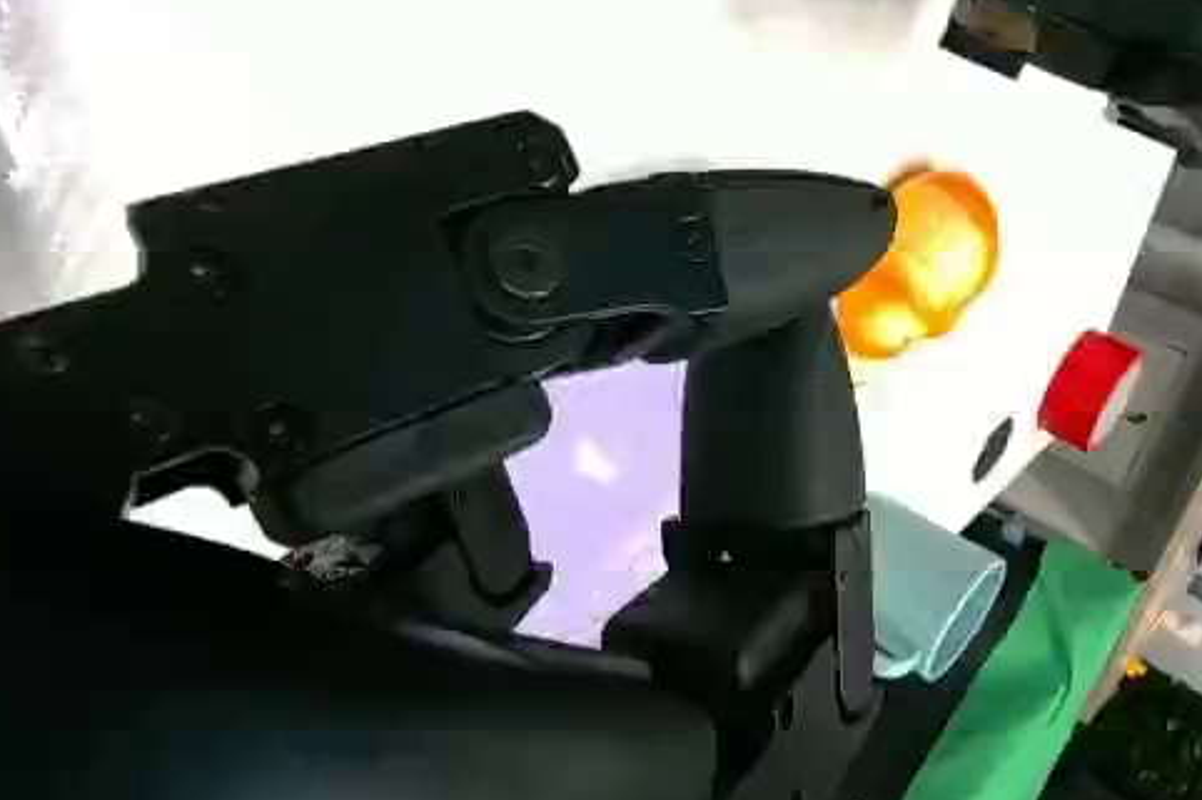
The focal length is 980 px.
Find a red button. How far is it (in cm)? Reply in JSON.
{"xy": [1086, 387], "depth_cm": 79.0}
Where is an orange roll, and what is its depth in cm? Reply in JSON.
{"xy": [928, 252], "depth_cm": 41.3}
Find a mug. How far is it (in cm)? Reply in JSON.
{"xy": [928, 606], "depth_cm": 49.6}
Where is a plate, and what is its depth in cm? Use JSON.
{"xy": [619, 482], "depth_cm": 36.3}
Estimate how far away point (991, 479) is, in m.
0.803
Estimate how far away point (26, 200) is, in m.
0.178
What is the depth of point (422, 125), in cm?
23.2
